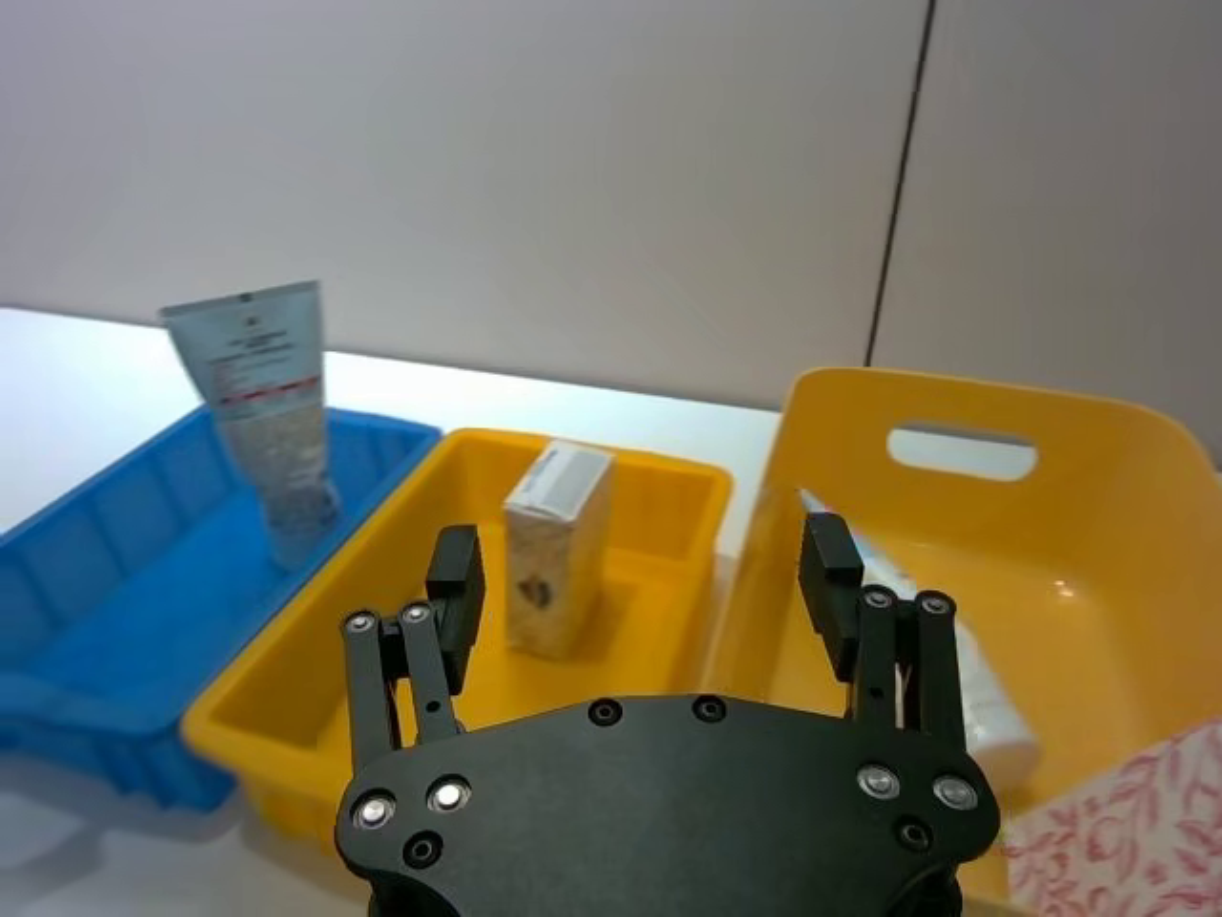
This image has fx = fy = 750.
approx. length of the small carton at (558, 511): 11.3 cm
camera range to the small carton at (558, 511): 34.6 cm
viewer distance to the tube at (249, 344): 36.1 cm
